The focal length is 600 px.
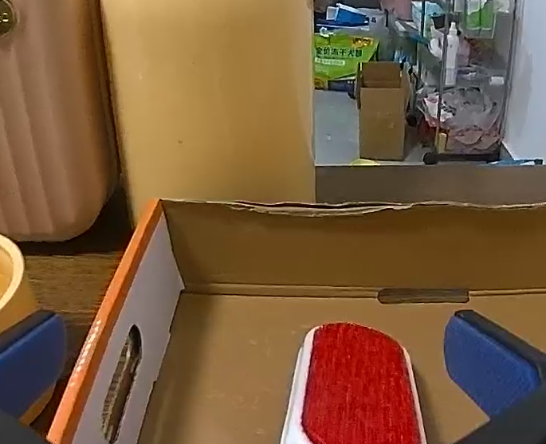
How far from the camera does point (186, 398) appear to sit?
30.3cm

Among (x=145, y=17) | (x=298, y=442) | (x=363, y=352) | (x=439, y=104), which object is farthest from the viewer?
(x=439, y=104)

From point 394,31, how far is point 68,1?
2314mm

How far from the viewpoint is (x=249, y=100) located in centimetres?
35.7

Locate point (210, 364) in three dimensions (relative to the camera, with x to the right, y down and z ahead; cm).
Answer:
(-3.4, 7.9, 32.2)

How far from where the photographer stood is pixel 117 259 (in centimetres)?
40.9

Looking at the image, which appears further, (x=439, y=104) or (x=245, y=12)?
(x=439, y=104)

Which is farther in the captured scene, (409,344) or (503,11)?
(503,11)

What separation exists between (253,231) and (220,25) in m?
0.120

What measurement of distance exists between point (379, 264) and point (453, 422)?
10.8 centimetres

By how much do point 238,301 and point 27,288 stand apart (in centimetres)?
13.4

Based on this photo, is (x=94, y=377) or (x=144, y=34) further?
(x=144, y=34)

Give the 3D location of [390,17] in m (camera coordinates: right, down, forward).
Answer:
(0.525, -0.900, 2.499)

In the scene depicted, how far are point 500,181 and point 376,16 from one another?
2316mm

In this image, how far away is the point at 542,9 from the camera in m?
1.579

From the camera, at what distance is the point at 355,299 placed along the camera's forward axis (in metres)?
0.365

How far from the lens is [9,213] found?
1.258 ft

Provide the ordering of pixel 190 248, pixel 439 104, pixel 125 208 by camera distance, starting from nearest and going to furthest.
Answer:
pixel 190 248 < pixel 125 208 < pixel 439 104

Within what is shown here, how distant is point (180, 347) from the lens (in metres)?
0.332

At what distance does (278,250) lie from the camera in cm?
35.2

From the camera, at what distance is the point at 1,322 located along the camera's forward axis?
0.819 feet

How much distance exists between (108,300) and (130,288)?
21 mm

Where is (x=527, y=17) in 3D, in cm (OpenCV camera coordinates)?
(81.6, -63.5, 169.5)
